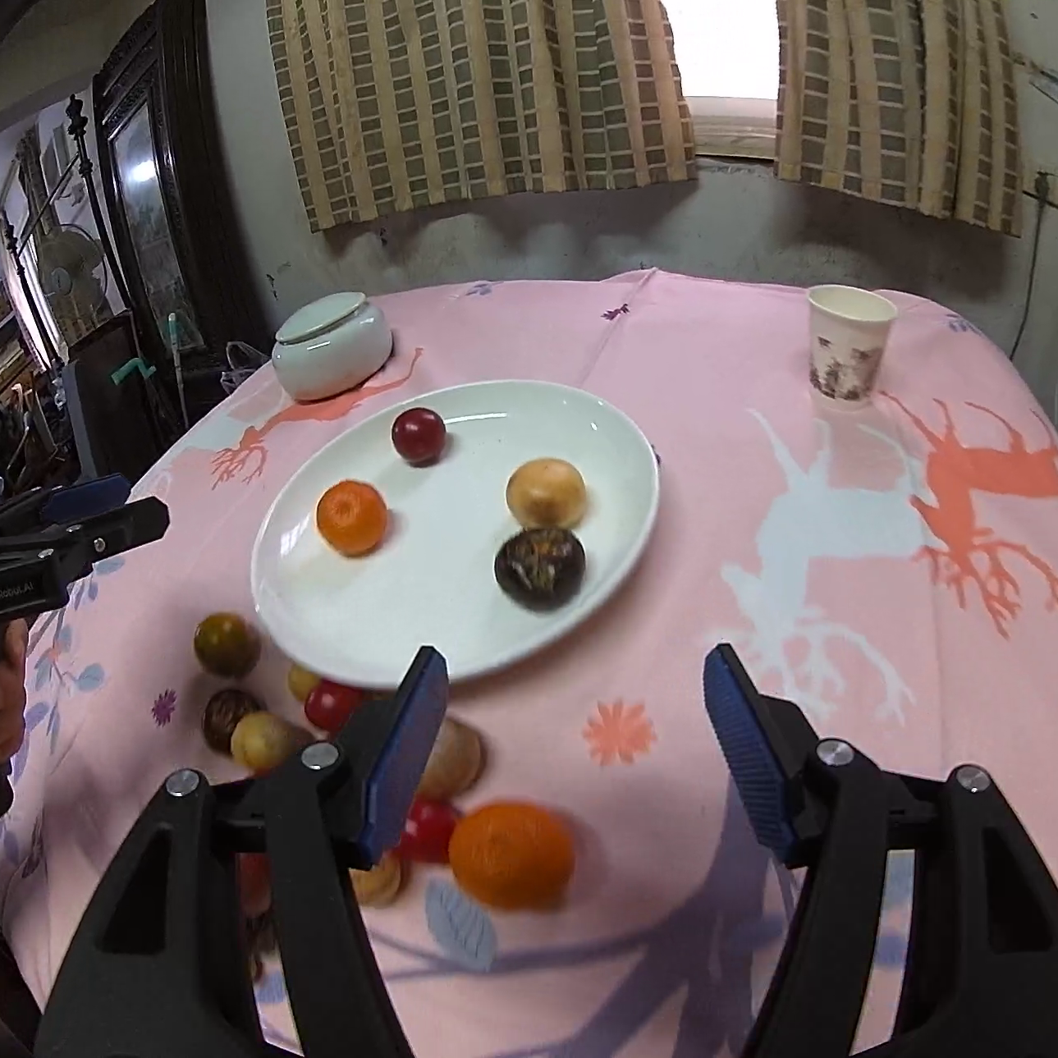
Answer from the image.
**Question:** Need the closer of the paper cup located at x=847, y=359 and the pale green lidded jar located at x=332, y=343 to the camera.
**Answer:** the paper cup

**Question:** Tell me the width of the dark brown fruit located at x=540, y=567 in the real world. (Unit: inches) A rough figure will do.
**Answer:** 2 in

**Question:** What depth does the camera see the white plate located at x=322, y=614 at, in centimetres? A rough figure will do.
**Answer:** 27 cm

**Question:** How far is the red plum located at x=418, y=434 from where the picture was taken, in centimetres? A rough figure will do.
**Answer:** 34 cm

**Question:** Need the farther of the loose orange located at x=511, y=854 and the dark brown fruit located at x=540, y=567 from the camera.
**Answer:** the dark brown fruit

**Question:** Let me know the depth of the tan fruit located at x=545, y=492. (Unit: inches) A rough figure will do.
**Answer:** 11 in

